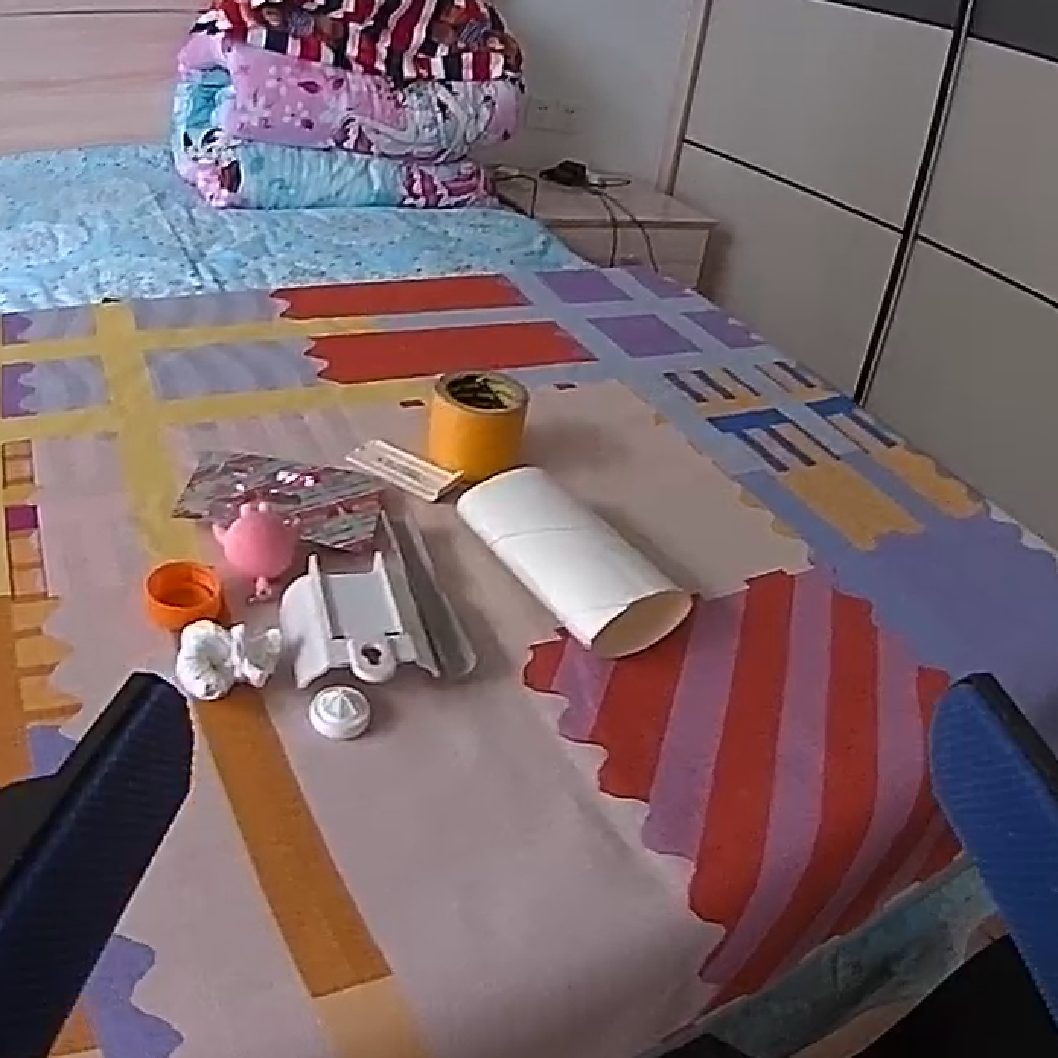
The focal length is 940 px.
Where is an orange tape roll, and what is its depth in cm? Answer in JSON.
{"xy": [478, 423], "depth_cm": 45.1}
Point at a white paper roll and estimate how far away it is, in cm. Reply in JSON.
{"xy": [577, 560], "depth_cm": 37.8}
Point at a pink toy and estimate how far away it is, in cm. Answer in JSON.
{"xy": [258, 545], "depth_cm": 36.4}
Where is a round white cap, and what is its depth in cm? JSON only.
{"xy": [344, 713], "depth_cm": 31.3}
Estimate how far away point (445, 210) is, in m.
1.837
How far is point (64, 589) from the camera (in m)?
0.339
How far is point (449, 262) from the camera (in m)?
1.576
